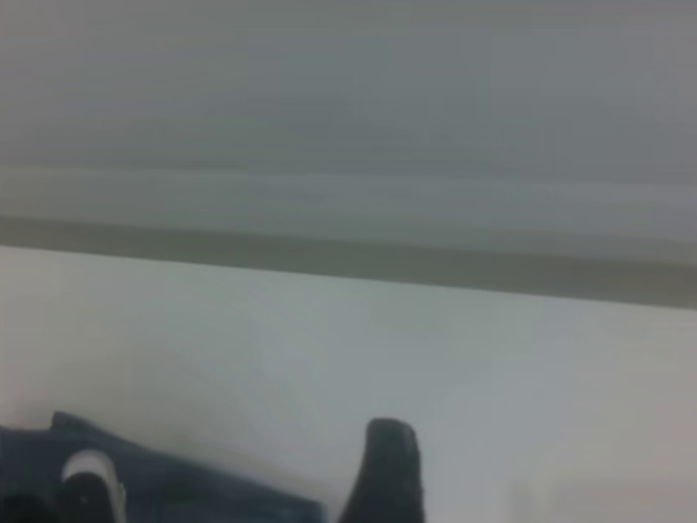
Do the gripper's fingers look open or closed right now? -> They look open
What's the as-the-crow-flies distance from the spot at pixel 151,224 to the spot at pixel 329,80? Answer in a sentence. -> The distance from the spot at pixel 151,224 to the spot at pixel 329,80 is 27.3 cm.
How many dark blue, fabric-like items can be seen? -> There is one dark blue, fabric-like item.
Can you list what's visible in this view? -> Pale surface, grey band, dark blue fabric-like item, dark gripper fingers
